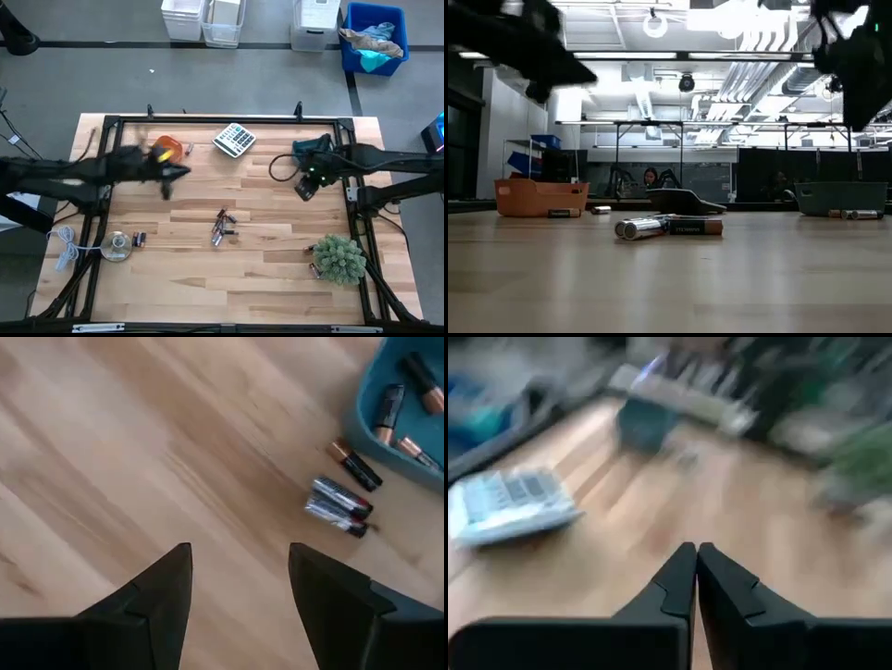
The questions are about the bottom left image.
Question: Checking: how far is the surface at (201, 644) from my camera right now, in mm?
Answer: About 245 mm

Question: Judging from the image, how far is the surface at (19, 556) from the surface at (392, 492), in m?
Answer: About 0.308 m

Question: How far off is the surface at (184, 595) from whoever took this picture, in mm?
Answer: About 88 mm

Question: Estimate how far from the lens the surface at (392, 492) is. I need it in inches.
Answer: About 9.3 in

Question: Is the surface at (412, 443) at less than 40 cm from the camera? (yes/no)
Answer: Yes

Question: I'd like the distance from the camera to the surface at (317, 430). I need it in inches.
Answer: About 9.4 in

